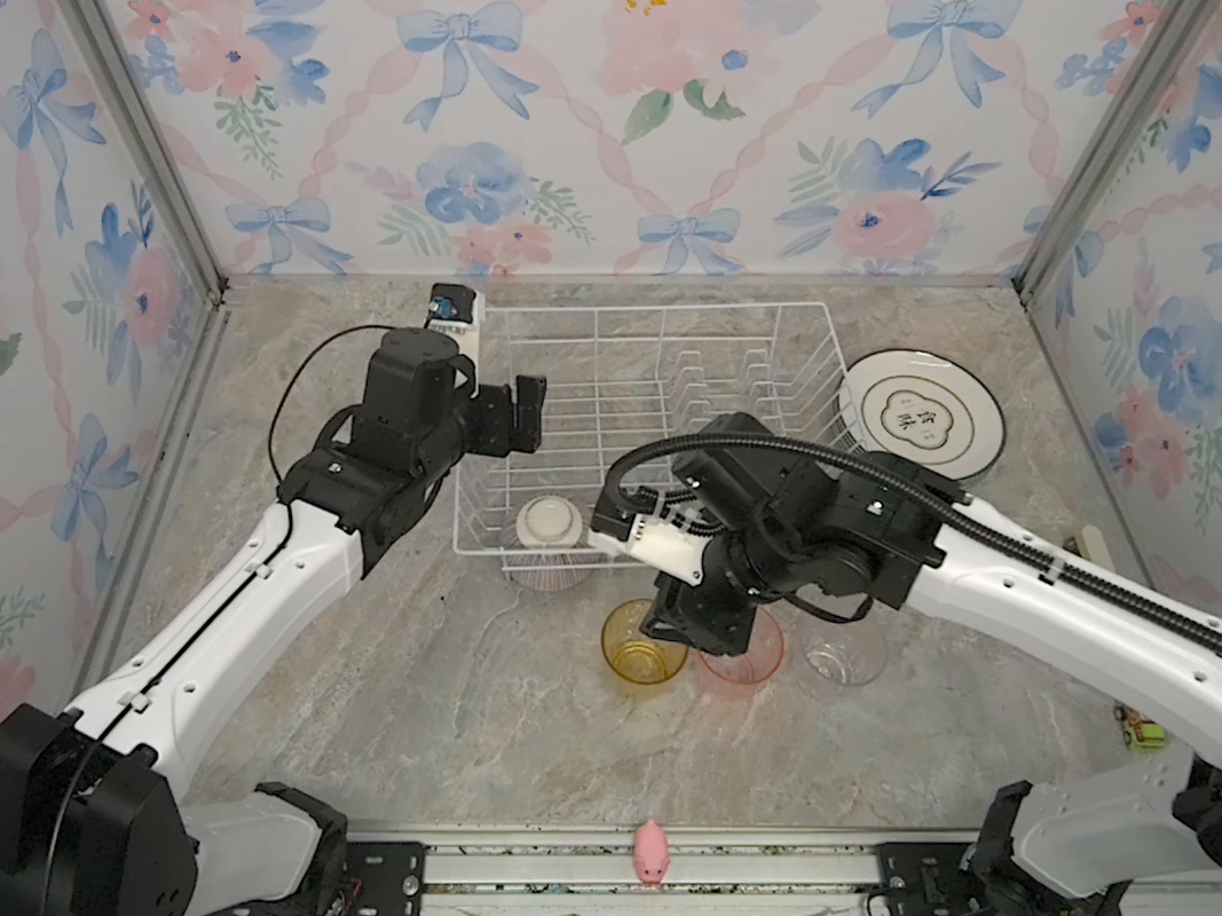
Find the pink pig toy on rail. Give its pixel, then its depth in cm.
(652, 849), 76.7 cm
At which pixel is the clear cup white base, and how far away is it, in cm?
(541, 583), 89.7 cm
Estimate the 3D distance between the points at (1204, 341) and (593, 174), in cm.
72.7
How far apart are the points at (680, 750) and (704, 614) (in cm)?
28.4
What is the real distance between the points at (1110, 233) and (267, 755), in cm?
116.4
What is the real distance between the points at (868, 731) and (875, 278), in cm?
66.7
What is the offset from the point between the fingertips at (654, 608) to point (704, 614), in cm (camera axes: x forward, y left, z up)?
-10.1, -2.7, 2.4
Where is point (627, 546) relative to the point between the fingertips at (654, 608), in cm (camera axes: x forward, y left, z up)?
-8.6, 2.9, 7.0
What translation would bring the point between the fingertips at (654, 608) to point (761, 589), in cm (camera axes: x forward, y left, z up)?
-12.8, -6.2, 4.9
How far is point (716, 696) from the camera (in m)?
0.86
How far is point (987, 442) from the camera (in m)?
1.02
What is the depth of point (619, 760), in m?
0.83
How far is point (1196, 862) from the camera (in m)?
0.51
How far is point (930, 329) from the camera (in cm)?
118.3
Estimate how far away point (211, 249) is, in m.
1.22
